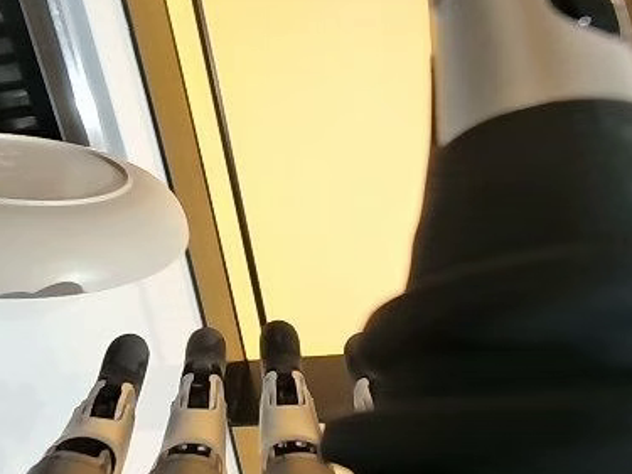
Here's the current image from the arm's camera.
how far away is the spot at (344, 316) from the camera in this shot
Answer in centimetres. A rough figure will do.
~61 centimetres.
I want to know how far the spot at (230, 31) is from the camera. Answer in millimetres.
~475 millimetres.
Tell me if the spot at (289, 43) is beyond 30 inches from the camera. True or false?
False.
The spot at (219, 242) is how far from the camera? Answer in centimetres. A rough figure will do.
~58 centimetres.
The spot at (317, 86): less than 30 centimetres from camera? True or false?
False.
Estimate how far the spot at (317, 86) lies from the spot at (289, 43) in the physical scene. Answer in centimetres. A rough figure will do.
~5 centimetres.
